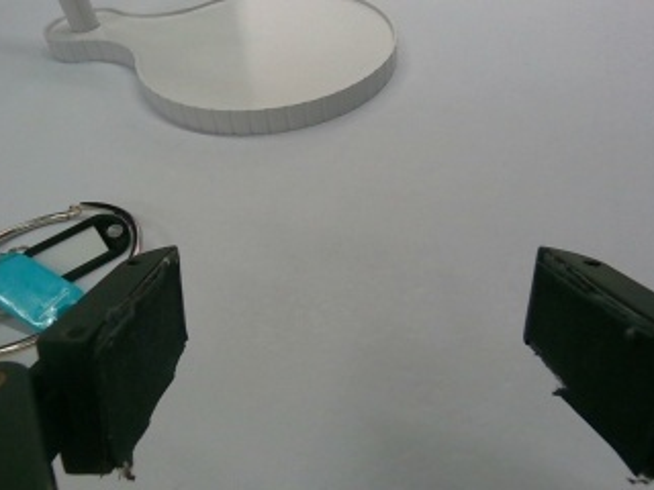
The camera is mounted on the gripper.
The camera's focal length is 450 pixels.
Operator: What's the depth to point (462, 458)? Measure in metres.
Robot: 0.137 metres.
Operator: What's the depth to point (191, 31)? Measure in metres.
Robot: 0.304 metres.
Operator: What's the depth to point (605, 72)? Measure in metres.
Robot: 0.268 metres.
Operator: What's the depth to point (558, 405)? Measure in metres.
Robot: 0.146 metres.
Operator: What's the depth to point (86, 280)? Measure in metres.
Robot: 0.185 metres.
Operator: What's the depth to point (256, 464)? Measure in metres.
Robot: 0.138 metres.
